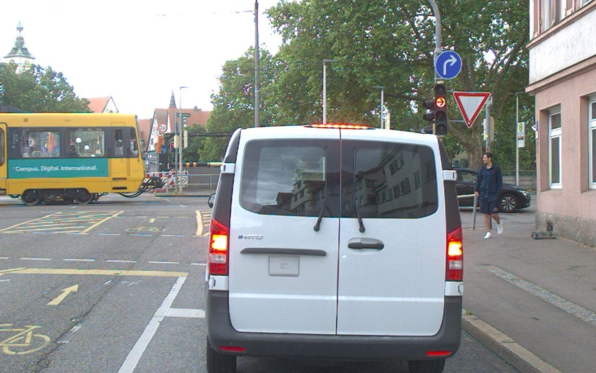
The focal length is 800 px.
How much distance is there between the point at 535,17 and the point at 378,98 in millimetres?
29960

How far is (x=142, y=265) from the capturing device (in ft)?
41.9

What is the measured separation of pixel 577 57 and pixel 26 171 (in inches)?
856

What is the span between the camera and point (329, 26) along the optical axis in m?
44.4

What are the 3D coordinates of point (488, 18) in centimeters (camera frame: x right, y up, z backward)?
(1036, 873, -4345)

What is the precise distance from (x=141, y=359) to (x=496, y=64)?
45.5 meters

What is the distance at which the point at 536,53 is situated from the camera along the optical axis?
19285 millimetres

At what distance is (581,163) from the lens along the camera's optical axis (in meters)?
16.4

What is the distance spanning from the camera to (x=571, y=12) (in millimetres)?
16383

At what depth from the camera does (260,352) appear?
17.5 feet

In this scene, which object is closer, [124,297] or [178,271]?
[124,297]

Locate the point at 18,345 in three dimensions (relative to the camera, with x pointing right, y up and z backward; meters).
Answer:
(-2.52, -1.36, -7.17)

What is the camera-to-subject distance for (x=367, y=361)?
18.1ft

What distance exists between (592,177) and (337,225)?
1222 centimetres

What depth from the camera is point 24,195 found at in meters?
31.1

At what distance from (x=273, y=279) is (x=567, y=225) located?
13.3m

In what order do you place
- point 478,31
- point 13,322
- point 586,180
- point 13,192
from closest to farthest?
point 13,322 < point 586,180 < point 13,192 < point 478,31

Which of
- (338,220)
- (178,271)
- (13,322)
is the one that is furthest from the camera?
(178,271)

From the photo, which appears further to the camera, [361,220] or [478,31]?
[478,31]

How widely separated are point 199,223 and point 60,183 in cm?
1161

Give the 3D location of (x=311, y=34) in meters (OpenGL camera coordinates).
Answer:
(0.74, 7.96, -43.96)

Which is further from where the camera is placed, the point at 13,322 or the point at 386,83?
the point at 386,83

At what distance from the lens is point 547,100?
18614mm
